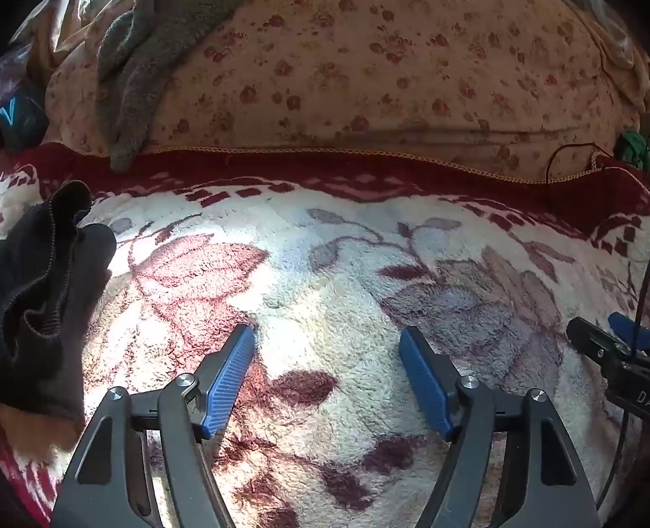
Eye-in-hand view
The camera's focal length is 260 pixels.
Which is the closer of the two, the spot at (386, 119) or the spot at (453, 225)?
Looks like the spot at (453, 225).
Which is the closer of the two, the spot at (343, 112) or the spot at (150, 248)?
Looks like the spot at (150, 248).
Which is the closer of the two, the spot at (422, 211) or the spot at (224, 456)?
Looks like the spot at (224, 456).
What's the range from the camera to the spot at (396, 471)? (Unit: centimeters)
The depth is 7.4 cm.
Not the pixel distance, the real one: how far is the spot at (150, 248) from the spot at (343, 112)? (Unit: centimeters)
Close to 27.3 cm.
